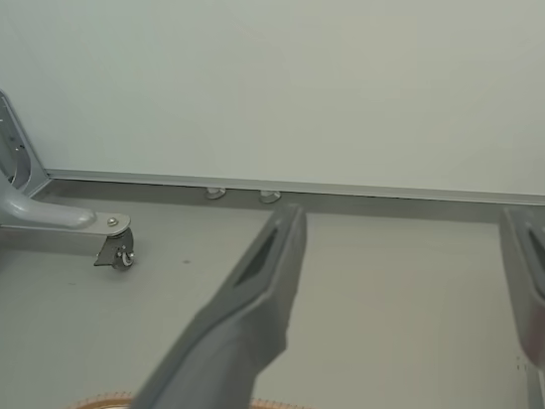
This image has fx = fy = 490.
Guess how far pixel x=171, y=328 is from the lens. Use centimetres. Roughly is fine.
74 cm
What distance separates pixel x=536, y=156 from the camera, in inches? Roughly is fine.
26 in
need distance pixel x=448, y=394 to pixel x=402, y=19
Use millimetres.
483 mm
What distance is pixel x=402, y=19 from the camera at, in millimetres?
616 mm
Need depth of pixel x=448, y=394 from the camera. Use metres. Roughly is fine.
0.56 m
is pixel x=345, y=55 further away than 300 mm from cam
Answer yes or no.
yes
